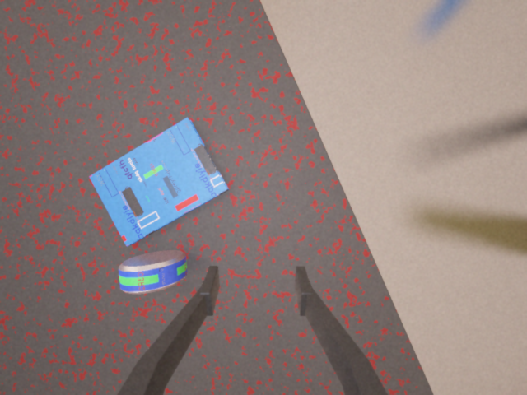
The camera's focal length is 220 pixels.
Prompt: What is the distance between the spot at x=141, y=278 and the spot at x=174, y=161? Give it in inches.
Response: 6.7

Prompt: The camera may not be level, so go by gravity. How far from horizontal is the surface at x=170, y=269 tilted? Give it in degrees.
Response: 58

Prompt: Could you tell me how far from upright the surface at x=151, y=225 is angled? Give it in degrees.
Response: 89

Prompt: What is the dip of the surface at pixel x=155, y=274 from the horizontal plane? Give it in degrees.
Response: 31

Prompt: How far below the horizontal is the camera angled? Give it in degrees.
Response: 86

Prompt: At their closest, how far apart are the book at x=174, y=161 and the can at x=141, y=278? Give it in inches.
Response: 1.0

